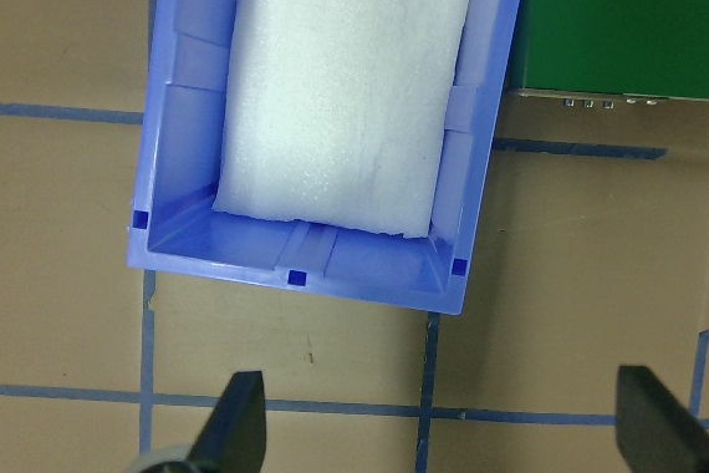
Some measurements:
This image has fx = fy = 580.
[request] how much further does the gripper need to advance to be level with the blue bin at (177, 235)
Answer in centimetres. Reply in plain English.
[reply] That'd be 21.1 cm.
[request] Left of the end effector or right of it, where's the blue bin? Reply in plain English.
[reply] That's left.
